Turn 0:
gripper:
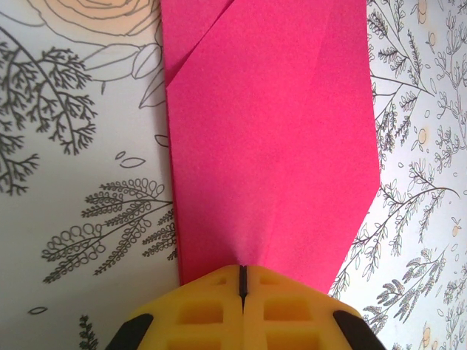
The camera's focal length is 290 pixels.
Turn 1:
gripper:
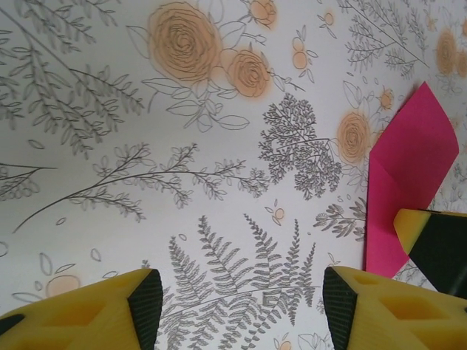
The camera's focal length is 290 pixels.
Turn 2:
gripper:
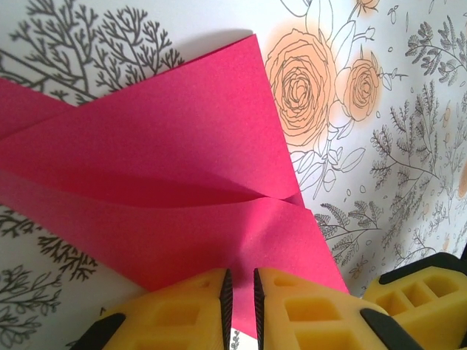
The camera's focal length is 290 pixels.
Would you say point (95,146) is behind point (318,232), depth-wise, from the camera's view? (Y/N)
N
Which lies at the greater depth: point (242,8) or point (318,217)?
point (318,217)
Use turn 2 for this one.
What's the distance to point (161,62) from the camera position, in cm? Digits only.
6.8
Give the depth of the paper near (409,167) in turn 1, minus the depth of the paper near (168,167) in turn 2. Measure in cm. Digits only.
19.8
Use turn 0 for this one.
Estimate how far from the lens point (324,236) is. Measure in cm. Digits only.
11.8
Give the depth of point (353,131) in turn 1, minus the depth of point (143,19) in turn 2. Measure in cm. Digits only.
16.1
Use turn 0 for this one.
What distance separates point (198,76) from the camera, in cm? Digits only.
8.1
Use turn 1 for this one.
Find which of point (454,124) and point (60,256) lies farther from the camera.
point (454,124)
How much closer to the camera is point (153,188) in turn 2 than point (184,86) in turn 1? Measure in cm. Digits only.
7.9
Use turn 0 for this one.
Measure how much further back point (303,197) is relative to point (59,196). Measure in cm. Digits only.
4.3
